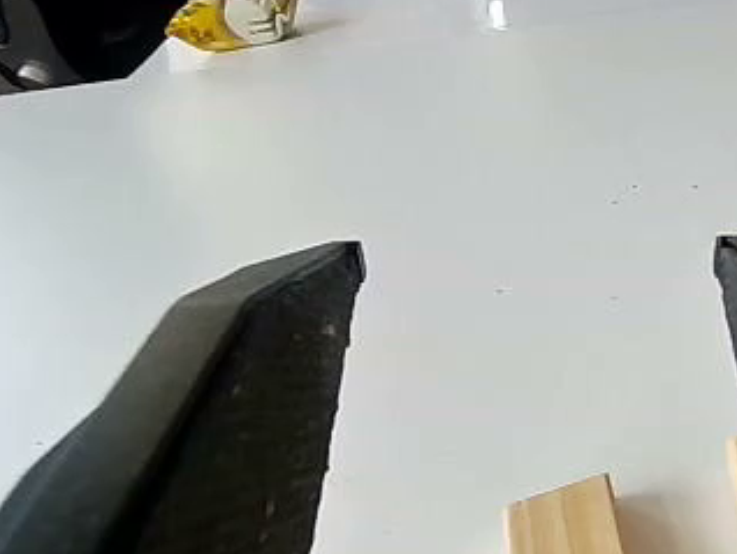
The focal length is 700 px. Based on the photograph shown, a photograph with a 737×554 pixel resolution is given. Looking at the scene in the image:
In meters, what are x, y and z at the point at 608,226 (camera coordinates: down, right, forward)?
(-0.025, 0.120, 0.339)

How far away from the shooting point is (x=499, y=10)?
60.4 centimetres

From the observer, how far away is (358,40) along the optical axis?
61.6 cm

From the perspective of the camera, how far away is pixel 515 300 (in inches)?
12.50

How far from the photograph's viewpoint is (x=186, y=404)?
6.6 cm

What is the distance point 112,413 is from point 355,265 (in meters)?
0.04

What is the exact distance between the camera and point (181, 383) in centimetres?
6.8

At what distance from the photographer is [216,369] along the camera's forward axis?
2.74 inches

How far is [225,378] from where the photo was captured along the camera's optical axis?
6.9cm

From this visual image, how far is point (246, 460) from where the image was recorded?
0.07 meters

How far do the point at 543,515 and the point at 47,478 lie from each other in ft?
0.60

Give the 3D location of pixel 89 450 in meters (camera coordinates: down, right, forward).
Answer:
(0.014, -0.022, 0.064)

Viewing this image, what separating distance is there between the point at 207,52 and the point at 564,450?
1.785ft

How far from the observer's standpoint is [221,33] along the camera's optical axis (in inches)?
25.95

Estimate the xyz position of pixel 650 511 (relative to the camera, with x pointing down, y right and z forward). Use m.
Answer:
(0.076, 0.090, 0.220)
